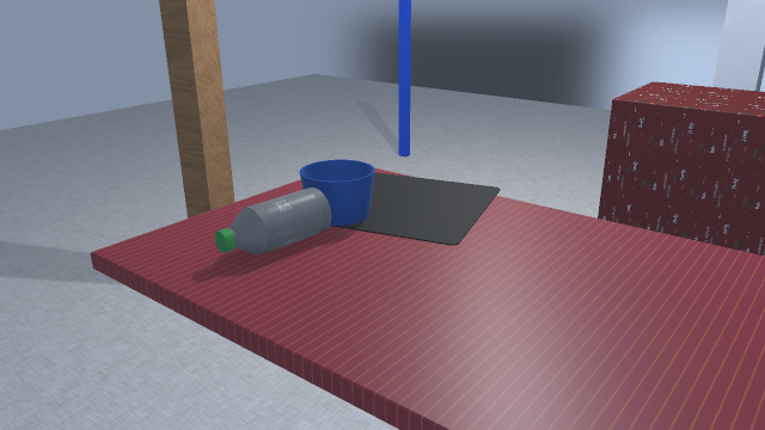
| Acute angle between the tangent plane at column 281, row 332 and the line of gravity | 90° |
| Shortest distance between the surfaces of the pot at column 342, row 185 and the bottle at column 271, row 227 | 0.8cm |
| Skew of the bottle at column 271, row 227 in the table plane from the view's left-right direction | 46° |
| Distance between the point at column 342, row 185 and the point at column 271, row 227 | 13.7cm |
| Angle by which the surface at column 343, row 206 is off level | 82° |
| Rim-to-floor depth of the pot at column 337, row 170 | 7.1cm |
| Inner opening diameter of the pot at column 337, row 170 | 11.0cm |
